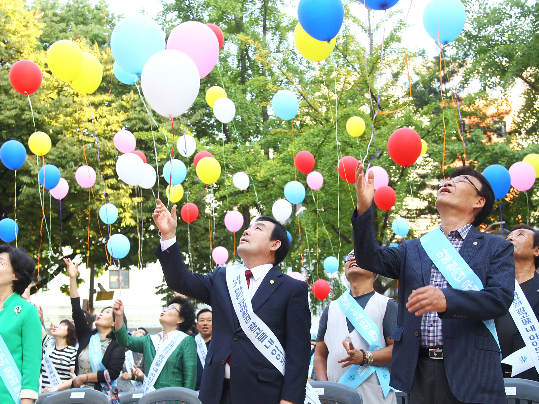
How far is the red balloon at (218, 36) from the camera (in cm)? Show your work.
Opposite edges: (208, 23), (222, 48)
Actual size ≈ 32.4 cm
Apparent size = √((222 - 208)² + (48 - 23)²) = 29 px
Focal length ≈ 590 px
Depth = focal length × actual size / apparent size = 590 × 32.4 / 29 = 659.2 cm
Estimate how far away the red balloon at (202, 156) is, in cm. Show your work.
Opposite edges: (193, 165), (211, 153)
Actual size ≈ 35.2 cm
Apparent size = √((211 - 193)² + (165 - 153)²) = 22 px
Depth = focal length × actual size / apparent size = 590 × 35.2 / 22 = 944.0 cm
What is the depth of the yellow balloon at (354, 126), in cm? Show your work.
Opposite edges: (356, 116), (356, 137)
Actual size ≈ 33.4 cm
Apparent size = 137 - 116 = 21 px
Depth = focal length × actual size / apparent size = 590 × 33.4 / 21 = 938.4 cm
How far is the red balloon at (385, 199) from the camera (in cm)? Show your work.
Opposite edges: (385, 185), (385, 210)
Actual size ≈ 35.5 cm
Apparent size = 210 - 185 = 25 px
Depth = focal length × actual size / apparent size = 590 × 35.5 / 25 = 837.8 cm
